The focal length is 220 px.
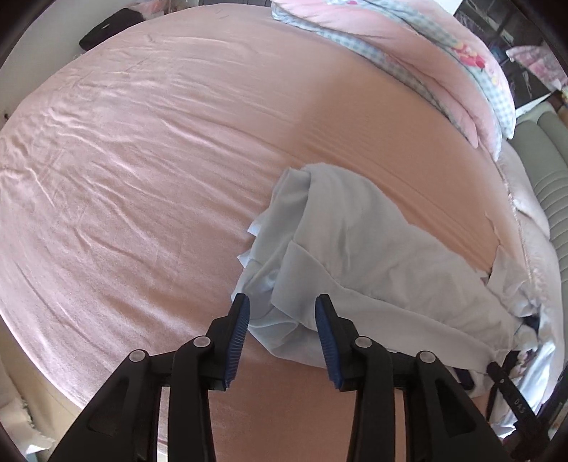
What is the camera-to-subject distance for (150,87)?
28.4 cm

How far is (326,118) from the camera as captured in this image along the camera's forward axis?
0.33 meters

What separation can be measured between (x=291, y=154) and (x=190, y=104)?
0.590 ft

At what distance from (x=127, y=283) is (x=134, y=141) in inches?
7.48

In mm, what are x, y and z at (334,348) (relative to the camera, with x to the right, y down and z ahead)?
(21, 47, 78)

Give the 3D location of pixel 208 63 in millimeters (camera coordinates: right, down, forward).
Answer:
(-159, -357, 347)

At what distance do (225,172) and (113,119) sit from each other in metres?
0.23

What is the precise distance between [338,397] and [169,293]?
7.50 inches

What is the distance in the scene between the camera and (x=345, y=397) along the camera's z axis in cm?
16.7

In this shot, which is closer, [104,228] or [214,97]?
[104,228]

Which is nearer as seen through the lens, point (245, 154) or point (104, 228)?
point (104, 228)

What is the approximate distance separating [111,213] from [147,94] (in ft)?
0.79

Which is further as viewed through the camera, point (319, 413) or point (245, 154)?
point (245, 154)

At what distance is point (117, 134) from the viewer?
0.750 ft

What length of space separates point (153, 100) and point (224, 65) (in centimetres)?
17.9

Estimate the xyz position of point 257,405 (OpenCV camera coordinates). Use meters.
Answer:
(-0.023, 0.153, 0.150)

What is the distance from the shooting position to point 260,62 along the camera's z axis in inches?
15.15

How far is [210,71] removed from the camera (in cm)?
33.2

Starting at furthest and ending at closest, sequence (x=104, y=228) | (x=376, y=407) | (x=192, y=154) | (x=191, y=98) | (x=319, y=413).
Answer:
(x=191, y=98), (x=192, y=154), (x=104, y=228), (x=319, y=413), (x=376, y=407)

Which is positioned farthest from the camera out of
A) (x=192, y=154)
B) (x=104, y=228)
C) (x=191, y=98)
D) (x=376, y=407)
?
(x=191, y=98)

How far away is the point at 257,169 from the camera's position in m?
0.25

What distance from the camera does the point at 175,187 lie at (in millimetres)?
217

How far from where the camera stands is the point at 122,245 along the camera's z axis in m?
0.18
